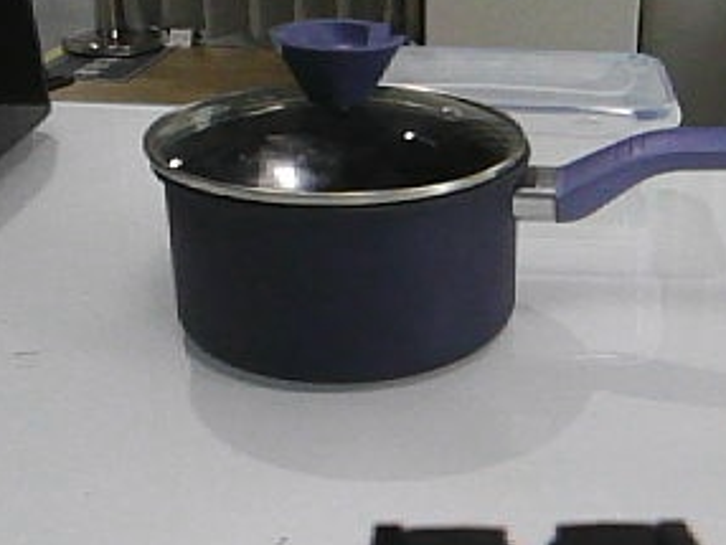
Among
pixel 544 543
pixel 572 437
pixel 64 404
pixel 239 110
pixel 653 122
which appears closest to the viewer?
pixel 544 543

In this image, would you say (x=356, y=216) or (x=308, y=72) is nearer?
(x=356, y=216)

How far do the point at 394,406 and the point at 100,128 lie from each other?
43.7 centimetres

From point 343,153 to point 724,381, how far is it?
0.201 m

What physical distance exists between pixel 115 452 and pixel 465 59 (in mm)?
367

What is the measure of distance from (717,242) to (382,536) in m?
0.619

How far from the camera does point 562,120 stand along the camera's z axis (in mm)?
662

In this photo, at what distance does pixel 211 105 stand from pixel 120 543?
0.235 m

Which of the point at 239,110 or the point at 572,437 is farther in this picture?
the point at 239,110

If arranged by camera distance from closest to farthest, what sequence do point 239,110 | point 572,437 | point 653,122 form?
point 572,437 → point 239,110 → point 653,122

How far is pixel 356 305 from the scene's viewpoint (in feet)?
1.744

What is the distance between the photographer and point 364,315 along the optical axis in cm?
53.5

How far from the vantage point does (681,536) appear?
0.361 feet

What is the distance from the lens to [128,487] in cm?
48.3

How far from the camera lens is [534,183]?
0.575 m

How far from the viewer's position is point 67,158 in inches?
32.73

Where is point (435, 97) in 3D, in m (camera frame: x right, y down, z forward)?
(0.036, -0.086, 0.615)

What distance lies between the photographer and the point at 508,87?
0.710 meters

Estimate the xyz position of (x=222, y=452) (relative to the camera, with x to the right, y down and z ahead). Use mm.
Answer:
(-55, 71, 503)

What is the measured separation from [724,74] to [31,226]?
103.4 centimetres

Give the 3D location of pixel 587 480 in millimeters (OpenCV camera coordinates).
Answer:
(86, 80, 476)

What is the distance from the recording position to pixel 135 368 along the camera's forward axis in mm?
570

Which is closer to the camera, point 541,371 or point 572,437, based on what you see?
point 572,437
